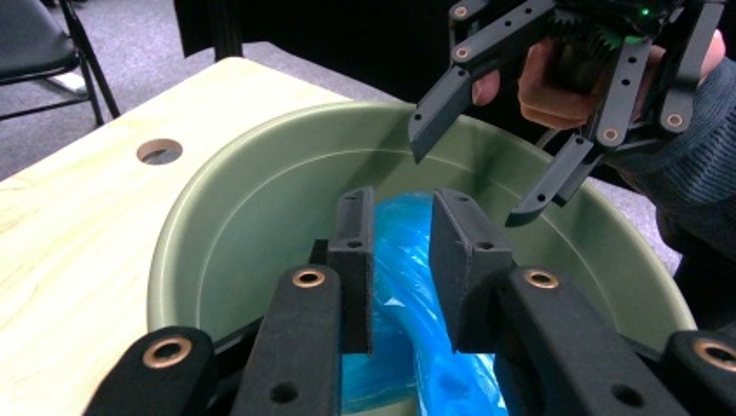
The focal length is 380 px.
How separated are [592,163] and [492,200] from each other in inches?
3.69

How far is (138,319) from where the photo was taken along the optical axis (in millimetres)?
309

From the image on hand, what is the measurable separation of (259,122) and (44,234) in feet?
0.874

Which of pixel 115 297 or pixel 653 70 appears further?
pixel 115 297

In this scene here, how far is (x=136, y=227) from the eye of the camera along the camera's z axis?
1.211ft

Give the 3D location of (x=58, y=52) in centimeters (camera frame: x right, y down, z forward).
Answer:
(-69.4, -34.9, 83.8)

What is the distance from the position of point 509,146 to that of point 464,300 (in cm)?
17.2

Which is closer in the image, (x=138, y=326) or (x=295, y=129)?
(x=295, y=129)

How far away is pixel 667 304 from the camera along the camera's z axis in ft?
0.536

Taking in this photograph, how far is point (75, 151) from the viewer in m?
0.424

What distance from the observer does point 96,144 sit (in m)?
0.436

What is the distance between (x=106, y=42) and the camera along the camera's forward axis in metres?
1.692

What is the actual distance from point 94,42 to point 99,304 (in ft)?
6.177

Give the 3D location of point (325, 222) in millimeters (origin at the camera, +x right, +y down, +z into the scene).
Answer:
(-29, 10, 254)

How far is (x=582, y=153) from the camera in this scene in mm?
141

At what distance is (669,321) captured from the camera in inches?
6.31

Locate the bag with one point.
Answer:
(403, 286)

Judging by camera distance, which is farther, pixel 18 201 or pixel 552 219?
pixel 18 201
